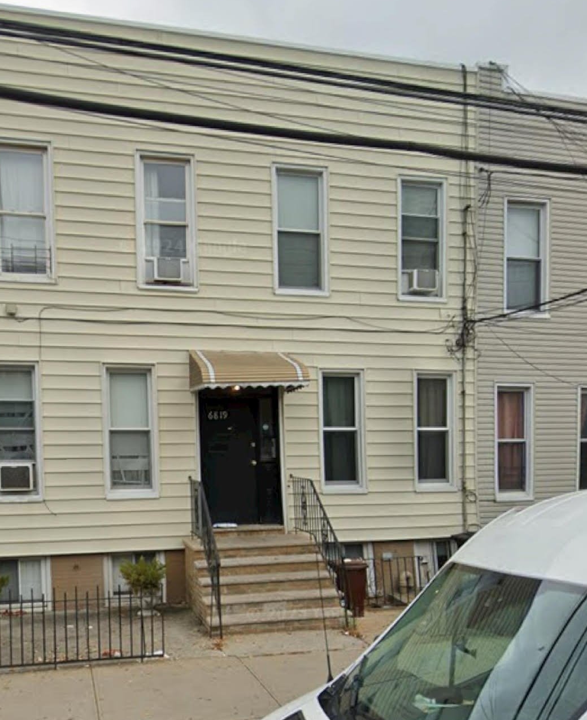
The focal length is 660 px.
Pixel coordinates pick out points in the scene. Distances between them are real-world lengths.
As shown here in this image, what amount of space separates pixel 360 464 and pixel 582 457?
4.34 metres

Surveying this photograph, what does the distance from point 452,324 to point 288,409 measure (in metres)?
3.03

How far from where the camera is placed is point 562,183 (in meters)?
11.5

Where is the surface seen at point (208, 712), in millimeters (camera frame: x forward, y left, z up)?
(5303, 700, -2895)

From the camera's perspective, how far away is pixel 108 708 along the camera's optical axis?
5312 mm

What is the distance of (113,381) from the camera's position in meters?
9.21

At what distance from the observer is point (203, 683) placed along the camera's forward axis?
19.5 ft

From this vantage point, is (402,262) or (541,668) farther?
(402,262)

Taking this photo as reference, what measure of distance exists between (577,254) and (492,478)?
13.5 feet

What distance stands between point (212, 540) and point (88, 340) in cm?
331

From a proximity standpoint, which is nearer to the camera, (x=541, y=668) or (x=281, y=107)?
(x=541, y=668)

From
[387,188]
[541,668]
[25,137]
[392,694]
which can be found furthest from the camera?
[387,188]

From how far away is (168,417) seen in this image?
30.3ft

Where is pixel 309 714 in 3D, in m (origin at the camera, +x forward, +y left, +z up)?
(2.64, -0.06, -1.44)

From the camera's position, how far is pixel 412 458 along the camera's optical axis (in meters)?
10.4

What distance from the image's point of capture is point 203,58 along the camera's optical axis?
930cm

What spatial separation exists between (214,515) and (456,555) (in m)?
7.27

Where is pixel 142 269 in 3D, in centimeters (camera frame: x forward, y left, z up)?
(924, 214, 127)

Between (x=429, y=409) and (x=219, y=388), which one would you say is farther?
(x=429, y=409)

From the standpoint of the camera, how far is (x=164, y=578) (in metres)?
9.01

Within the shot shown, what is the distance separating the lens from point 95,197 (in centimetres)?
909

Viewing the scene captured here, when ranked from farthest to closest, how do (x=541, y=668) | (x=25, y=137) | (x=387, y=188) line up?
1. (x=387, y=188)
2. (x=25, y=137)
3. (x=541, y=668)

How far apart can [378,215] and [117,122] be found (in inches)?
161
